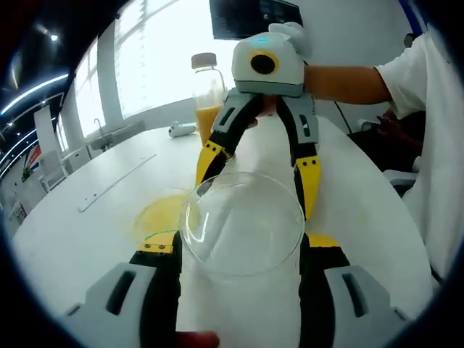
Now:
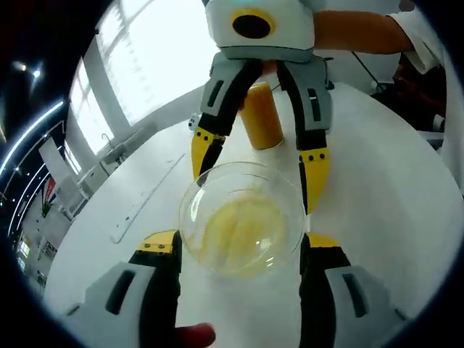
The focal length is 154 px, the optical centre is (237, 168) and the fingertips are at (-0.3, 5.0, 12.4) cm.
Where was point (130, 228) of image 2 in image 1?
[96, 201]
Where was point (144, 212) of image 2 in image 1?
[111, 192]
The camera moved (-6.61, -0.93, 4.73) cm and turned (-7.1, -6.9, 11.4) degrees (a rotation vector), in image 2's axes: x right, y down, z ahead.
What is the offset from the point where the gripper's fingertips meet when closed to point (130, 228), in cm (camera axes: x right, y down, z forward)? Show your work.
Match in image 1: (96, 201)
Lens distortion: too large to triangulate
Estimated depth ~ 22.7 cm
Right of the camera ~ -20.6 cm
Down from the camera ~ 11.5 cm
From the fingertips = (right, down, depth) - fingertips = (-20.6, 11.5, 22.7) - (-0.3, 5.0, 12.4) = (-20.3, 6.5, 10.3) cm
Between the fingers? no
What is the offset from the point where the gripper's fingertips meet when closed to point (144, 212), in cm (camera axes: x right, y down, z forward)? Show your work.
Match in image 1: (111, 192)
Lens distortion: too large to triangulate
Estimated depth ~ 24.9 cm
Right of the camera ~ -17.8 cm
Down from the camera ~ 8.6 cm
From the fingertips = (right, down, depth) - fingertips = (-17.8, 8.6, 24.9) - (-0.3, 5.0, 12.4) = (-17.5, 3.6, 12.5) cm
Between the fingers? no
